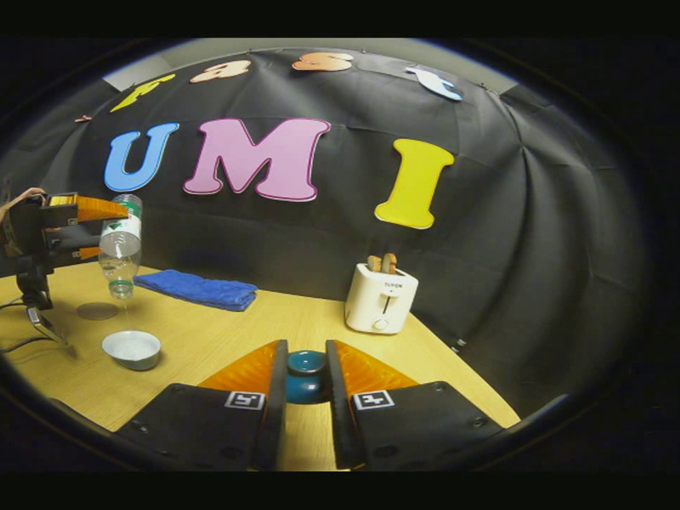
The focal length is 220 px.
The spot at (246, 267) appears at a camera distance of 54.4 cm.
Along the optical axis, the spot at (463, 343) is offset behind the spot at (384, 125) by 9.0 cm.
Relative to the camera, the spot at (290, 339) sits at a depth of 34.5 cm.
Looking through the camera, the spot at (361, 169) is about 50.5 cm away.
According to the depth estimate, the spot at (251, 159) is 46.0 cm from the camera.
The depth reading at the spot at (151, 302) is 31.6 cm.
